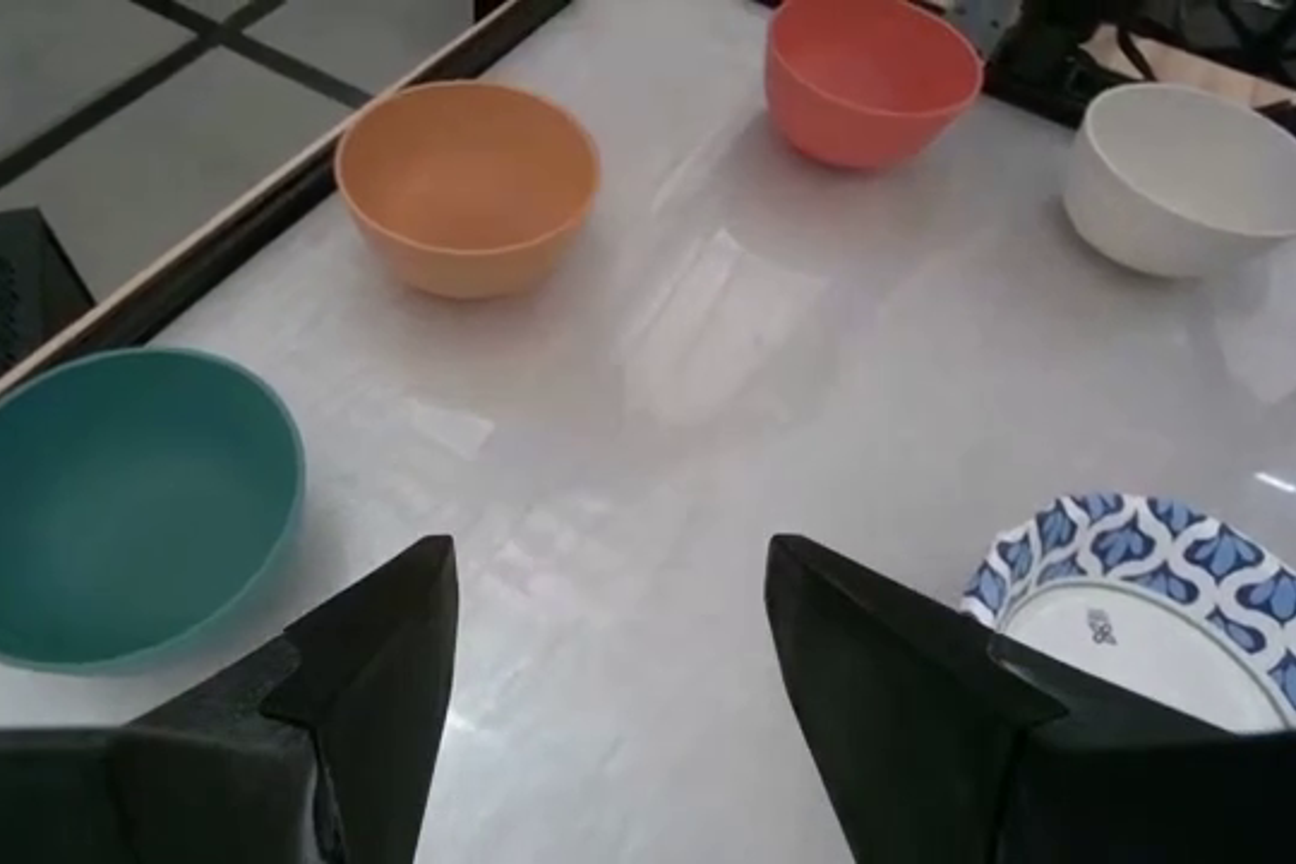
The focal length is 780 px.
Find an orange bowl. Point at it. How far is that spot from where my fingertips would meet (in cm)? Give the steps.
Where the fingertips would meet: at (612, 575), depth ≈ 11.0 cm
Orange bowl: at (466, 159), depth ≈ 50.9 cm
Ahead = object depth - fingertip depth = 50.9 - 11.0 = 39.9 cm
Right of the fingertips ≈ -5.8 cm
Down from the fingertips ≈ -20.2 cm
Straight-line distance = √(ahead² + right² + down²) = √(39.9² + (-5.8)² + (-20.2)²) = 45.1 cm
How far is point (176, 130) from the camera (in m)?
1.859
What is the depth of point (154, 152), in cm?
180.8
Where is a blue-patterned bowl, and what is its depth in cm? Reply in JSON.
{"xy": [1134, 550], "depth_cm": 39.1}
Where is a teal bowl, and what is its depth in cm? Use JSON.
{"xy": [114, 500], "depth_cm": 37.6}
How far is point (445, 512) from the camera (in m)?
0.409
